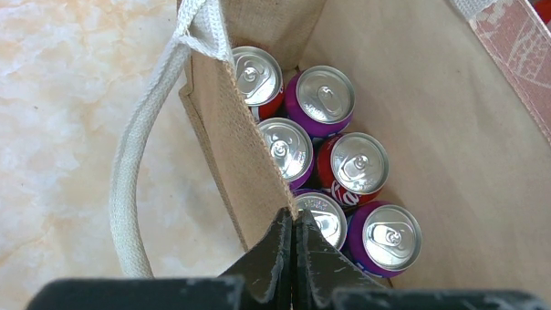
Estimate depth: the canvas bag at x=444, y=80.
about 0.239 m
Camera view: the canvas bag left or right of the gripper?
right
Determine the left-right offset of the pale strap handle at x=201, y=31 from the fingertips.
left 0.037 m
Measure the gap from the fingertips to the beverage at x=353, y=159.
about 0.155 m
